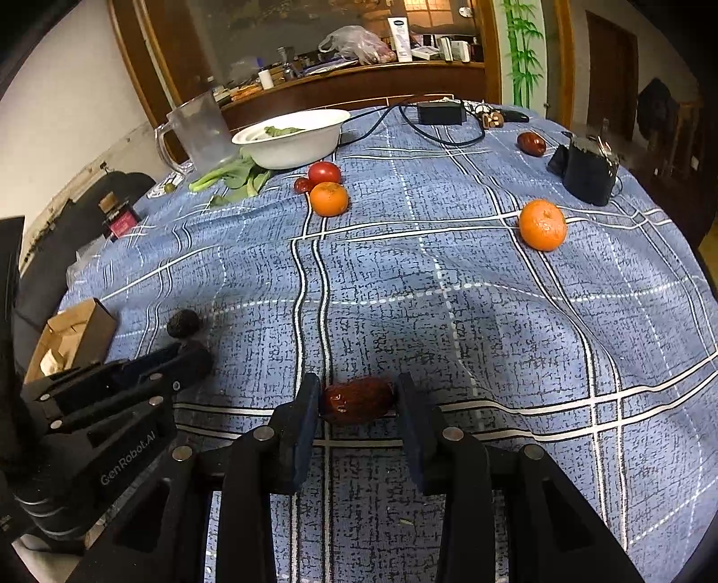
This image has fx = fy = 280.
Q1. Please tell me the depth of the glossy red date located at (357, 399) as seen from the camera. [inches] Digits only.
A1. 4.2

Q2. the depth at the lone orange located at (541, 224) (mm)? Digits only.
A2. 145

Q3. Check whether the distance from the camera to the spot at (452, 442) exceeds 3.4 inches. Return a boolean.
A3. False

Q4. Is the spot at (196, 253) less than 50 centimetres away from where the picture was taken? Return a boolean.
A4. True

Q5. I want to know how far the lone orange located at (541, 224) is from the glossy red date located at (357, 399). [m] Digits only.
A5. 0.157

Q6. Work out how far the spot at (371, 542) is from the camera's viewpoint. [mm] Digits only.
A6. 86

